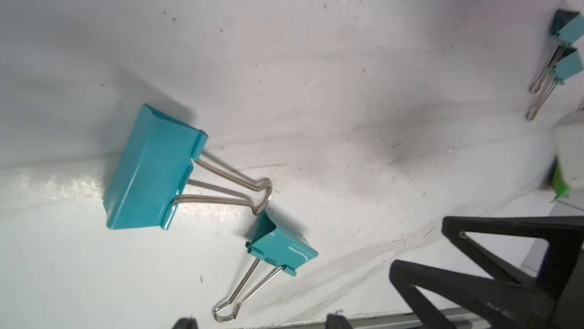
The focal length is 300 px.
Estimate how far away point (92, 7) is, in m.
0.120
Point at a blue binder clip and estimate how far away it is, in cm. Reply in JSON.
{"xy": [276, 245], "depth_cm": 20.2}
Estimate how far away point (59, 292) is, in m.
0.153
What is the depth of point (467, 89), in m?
0.283
